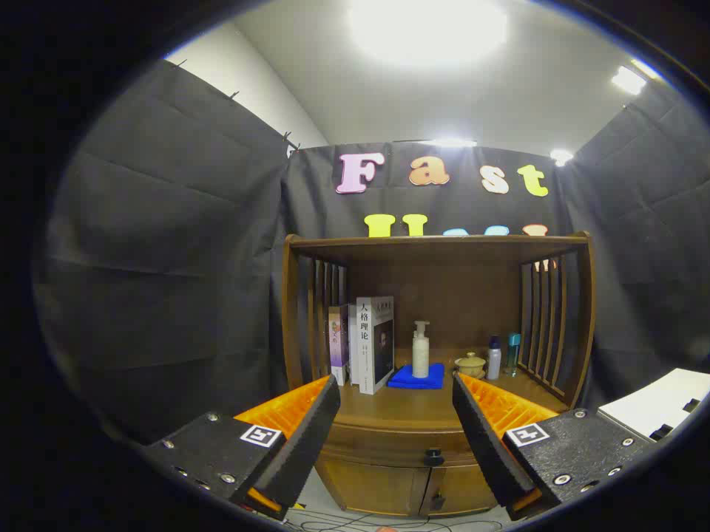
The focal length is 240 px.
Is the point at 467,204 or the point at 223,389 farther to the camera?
the point at 467,204

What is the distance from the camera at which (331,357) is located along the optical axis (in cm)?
55.5

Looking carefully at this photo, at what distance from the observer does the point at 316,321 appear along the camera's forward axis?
0.511 metres

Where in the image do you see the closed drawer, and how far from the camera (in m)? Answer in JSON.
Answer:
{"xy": [396, 447], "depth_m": 0.356}

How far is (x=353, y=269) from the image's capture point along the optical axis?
74.8 centimetres

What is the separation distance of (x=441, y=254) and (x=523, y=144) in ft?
9.511

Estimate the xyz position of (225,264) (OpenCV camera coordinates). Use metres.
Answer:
(-0.554, -0.014, 0.924)

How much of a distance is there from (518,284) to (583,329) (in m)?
0.357

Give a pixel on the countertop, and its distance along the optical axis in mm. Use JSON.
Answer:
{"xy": [418, 406], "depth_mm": 415}

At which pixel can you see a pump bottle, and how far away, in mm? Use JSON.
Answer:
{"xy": [421, 349], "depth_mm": 560}

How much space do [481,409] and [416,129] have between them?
312.4 centimetres

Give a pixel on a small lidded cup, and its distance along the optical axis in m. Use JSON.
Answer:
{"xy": [470, 364], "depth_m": 0.504}

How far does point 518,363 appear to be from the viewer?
53.1 centimetres

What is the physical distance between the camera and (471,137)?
2.286 m

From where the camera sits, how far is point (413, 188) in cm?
128.3

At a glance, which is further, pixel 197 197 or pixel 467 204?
pixel 467 204

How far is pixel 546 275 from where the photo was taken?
450mm

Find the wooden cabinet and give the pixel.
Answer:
(433,473)

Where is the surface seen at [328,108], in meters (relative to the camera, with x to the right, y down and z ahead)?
(-0.407, -2.058, 2.212)

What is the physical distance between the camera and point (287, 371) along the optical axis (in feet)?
1.246

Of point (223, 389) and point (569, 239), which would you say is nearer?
point (569, 239)

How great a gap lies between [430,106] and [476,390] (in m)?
2.834
